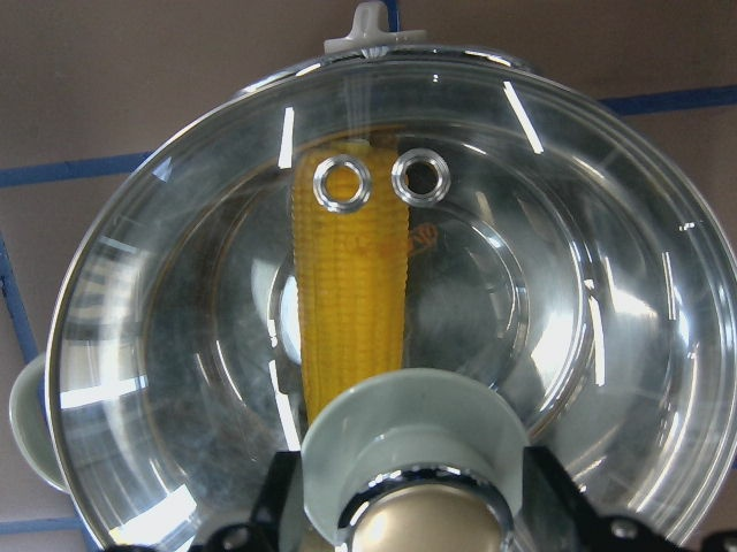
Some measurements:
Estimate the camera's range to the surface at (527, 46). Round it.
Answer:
The camera is separated from the surface at (527, 46) by 11 inches.
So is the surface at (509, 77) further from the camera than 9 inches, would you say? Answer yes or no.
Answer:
No.
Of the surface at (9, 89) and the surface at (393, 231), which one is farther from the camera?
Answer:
Between the surface at (393, 231) and the surface at (9, 89), the one lying at greater depth is the surface at (9, 89).
